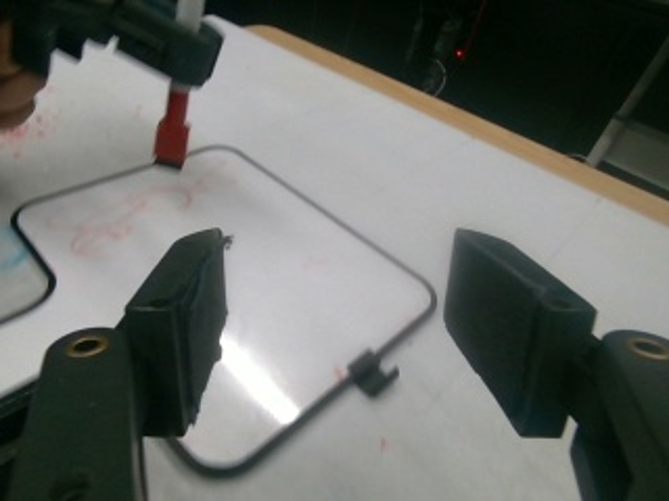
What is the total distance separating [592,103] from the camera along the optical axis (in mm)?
1487

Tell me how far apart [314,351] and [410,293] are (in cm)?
7.1

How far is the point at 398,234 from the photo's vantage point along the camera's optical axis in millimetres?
302

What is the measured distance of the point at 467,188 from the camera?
36.3cm

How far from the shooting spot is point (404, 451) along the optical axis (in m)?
0.19

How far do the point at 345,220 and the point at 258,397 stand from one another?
0.478 feet

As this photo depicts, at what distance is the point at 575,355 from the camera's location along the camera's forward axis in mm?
77

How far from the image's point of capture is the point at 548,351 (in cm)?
7.7

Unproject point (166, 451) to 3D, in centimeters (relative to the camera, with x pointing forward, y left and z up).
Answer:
(16.9, 6.5, -7.7)

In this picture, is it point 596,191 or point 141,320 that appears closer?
point 141,320

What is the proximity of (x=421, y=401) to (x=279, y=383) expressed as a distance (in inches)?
2.57

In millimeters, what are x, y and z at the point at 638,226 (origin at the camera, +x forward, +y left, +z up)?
(364, -232, 18)

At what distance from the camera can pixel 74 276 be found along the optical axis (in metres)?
0.22

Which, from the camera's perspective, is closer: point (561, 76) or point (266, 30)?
point (266, 30)

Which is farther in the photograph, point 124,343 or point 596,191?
point 596,191

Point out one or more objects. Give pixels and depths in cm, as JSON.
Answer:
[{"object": "whiteboard", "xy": [277, 241], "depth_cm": 27.0}]

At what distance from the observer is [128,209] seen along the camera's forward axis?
26.6cm

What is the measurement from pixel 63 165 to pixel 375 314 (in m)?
0.23
